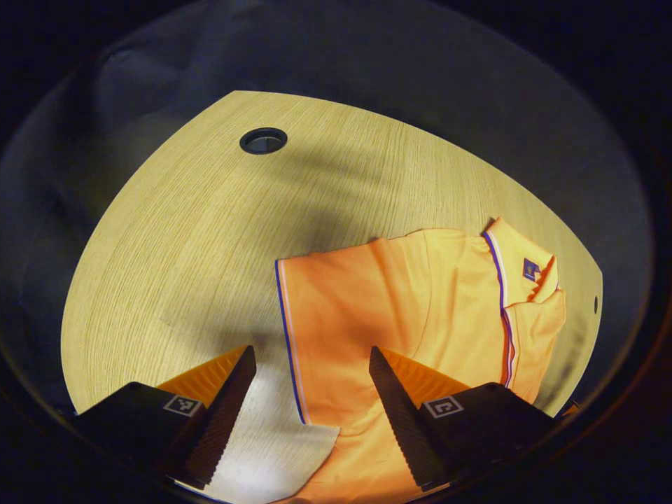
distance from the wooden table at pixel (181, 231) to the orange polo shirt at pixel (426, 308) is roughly twenty-one centimetres
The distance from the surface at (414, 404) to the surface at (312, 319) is ten centimetres.
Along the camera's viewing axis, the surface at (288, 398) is thirteen centimetres out.
